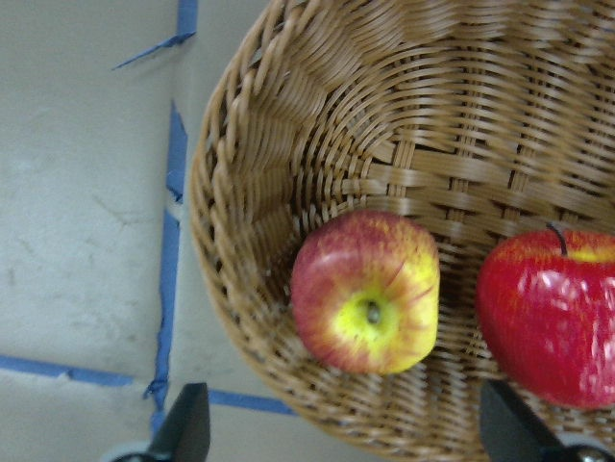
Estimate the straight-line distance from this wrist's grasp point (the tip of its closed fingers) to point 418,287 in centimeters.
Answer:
5.2

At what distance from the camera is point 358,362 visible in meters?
0.191

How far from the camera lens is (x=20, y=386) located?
0.277 metres

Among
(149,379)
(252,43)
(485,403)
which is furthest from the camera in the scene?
(149,379)

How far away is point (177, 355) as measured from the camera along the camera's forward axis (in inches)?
10.55

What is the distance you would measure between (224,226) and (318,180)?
6.8cm

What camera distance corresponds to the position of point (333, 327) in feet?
0.612

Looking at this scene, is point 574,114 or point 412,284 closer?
point 412,284

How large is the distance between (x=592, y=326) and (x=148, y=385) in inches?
9.47

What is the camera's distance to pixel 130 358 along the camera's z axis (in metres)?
0.270

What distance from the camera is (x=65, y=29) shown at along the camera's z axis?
8.96 inches

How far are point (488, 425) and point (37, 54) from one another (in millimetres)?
267

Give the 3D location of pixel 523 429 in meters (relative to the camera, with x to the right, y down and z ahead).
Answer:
(0.055, 0.053, 0.116)

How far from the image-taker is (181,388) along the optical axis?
0.895ft

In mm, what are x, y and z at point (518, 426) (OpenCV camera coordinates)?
(55, 53, 118)

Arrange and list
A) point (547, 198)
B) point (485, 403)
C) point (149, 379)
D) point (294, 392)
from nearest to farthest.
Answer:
point (485, 403), point (294, 392), point (547, 198), point (149, 379)

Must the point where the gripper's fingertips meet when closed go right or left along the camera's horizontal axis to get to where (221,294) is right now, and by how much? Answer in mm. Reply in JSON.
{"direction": "left", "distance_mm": 51}

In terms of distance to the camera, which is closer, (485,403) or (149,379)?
(485,403)

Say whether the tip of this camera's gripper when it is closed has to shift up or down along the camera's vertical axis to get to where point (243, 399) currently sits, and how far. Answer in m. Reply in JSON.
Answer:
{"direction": "down", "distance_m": 0.046}

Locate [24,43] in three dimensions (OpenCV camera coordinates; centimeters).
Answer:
(-15.1, -9.6, 23.0)

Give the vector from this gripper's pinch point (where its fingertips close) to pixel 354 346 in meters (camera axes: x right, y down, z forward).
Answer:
(0.006, -0.010, 0.029)

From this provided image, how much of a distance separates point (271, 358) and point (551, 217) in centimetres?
16.6

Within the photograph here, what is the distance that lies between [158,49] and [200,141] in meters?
0.083

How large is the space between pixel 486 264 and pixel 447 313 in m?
0.053

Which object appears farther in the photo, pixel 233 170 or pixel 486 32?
pixel 486 32

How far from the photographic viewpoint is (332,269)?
182 millimetres

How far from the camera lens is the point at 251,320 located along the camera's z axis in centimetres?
19.7
